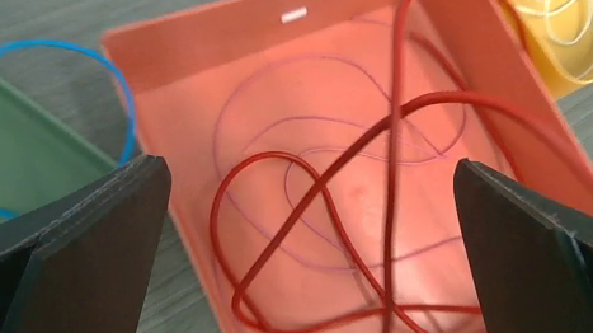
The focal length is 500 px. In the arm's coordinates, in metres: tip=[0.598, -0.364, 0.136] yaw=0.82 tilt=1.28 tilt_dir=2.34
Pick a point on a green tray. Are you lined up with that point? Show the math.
Green tray: at (26, 162)
Where the gripper would land if lowered vertically: (273, 230)
Error right in the image ≈ -0.121 m
Error up in the image ≈ 0.028 m
Image right, in the arm's axes = (cos(yaw), sin(yaw)) = (cos(0.82), sin(0.82)) = (0.682, 0.731)
Image up, in the arm's axes = (-sin(yaw), cos(yaw)) = (-0.731, 0.682)
Move = error right * image right + error up * image up = -0.121 * (0.682, 0.731) + 0.028 * (-0.731, 0.682) = (-0.103, -0.069) m
New position = tip + move = (0.598, -0.364) + (-0.103, -0.069) = (0.495, -0.433) m
Length of the move = sqrt((-0.103)^2 + (-0.069)^2) = 0.124 m
Lined up (within 0.02 m)? 0.124 >= 0.02, so no
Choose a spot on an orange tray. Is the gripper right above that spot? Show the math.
Orange tray: at (229, 76)
Where the gripper would land if lowered vertically: (273, 230)
Error right in the image ≈ -0.028 m
Error up in the image ≈ 0.081 m
Image right, in the arm's axes = (cos(yaw), sin(yaw)) = (cos(0.82), sin(0.82)) = (0.682, 0.731)
Image up, in the arm's axes = (-sin(yaw), cos(yaw)) = (-0.731, 0.682)
Move = error right * image right + error up * image up = -0.028 * (0.682, 0.731) + 0.081 * (-0.731, 0.682) = (-0.078, 0.035) m
New position = tip + move = (0.598, -0.364) + (-0.078, 0.035) = (0.520, -0.329) m
Length of the move = sqrt((-0.078)^2 + 0.035^2) = 0.085 m
Lined up (within 0.02 m)? 0.085 >= 0.02, so no
